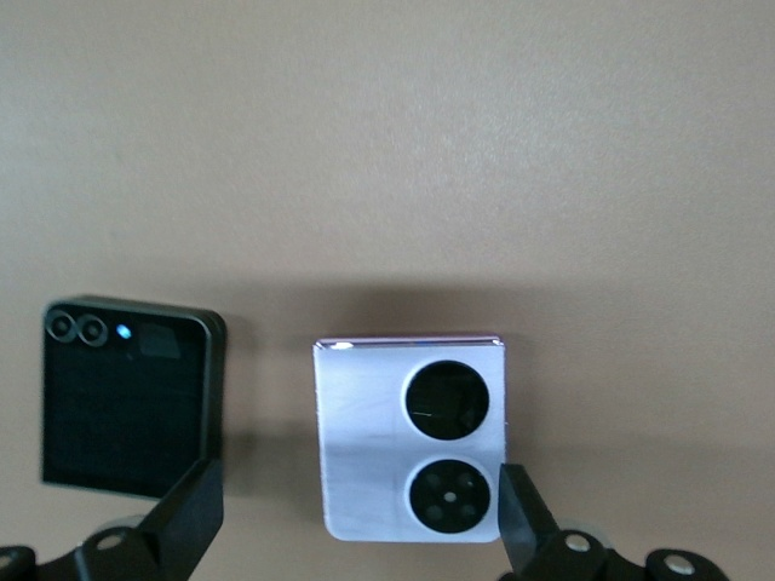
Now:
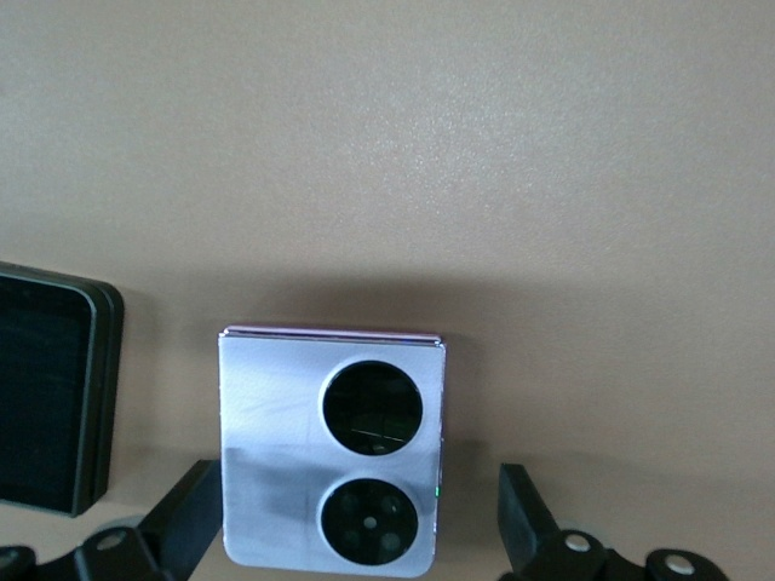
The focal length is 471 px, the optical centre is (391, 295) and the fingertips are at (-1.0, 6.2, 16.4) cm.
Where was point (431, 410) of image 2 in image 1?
[496, 399]
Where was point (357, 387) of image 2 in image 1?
[433, 383]
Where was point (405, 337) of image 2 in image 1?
[469, 338]
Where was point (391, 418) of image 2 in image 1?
[463, 407]
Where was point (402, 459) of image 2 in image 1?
[474, 441]
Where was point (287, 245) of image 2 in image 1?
[362, 268]
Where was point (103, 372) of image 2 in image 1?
[215, 386]
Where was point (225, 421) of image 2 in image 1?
[323, 419]
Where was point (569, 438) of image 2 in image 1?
[613, 416]
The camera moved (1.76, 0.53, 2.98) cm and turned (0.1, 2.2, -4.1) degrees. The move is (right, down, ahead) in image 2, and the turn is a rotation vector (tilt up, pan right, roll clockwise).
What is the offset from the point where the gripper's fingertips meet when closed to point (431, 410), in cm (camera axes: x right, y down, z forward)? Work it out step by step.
Match in image 1: (496, 399)
Lens distortion: small
Without the rotation = (496, 399) rotated by (-0.1, -2.2, 4.1) degrees = (470, 406)
Parallax in x = 470 − 431 = 39 px
Pixels from centre = 470 − 391 = 79 px
Depth = (focal length × move right − pixels from centre × move ahead) ÷ parallax = (471 × 1.76 − 79 × 2.98) ÷ 39 = (828.96 − 235.42) ÷ 39 = 593.54 ÷ 39 = 15.2 cm
Right of the camera = (x − centre x) × depth ÷ focal length = (431 − 391) × 15.2 ÷ 471 = 1.3 cm
Down from the camera = (y − centre y) × depth ÷ focal length = (410 − 295) × 15.2 ÷ 471 = 3.7 cm
From the fingertips = (right, down, depth) − fingertips = (1.3, 3.7, 15.2) − (-1.0, 6.2, 16.4) = (2.3, -2.5, -1.2) cm
If I closed now, would that point be between the fingertips? no
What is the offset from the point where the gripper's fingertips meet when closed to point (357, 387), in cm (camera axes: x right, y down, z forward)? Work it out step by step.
Match in image 1: (433, 383)
Lens distortion: small
Without the rotation = (433, 383) rotated by (-0.1, -2.2, 4.1) degrees = (408, 386)
Parallax in x = 408 − 357 = 51 px
Pixels from centre = 408 − 391 = 17 px
Depth = (focal length × move right − pixels from centre × move ahead) ÷ parallax = (471 × 1.76 − 17 × 2.98) ÷ 51 = (828.96 − 50.66) ÷ 51 = 778.3 ÷ 51 = 15.3 cm
Right of the camera = (x − centre x) × depth ÷ focal length = (357 − 391) × 15.3 ÷ 471 = -1.1 cm
Down from the camera = (y − centre y) × depth ÷ focal length = (387 − 295) × 15.3 ÷ 471 = 3.0 cm
From the fingertips = (right, down, depth) − fingertips = (-1.1, 3.0, 15.3) − (-1.0, 6.2, 16.4) = (-0.1, -3.2, -1.1) cm
If I closed now, would that point be between the fingertips? no
